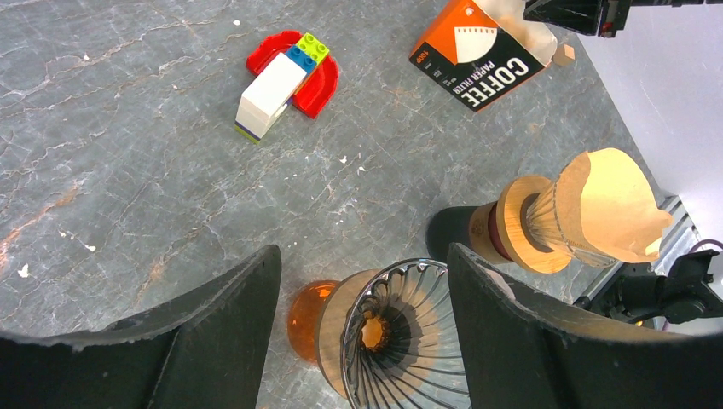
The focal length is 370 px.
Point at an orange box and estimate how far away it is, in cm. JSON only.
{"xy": [468, 53], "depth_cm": 47.9}
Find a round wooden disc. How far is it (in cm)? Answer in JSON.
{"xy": [344, 293], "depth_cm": 26.3}
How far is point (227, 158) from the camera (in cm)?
39.2
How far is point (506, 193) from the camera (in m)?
0.35
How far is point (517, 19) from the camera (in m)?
0.44
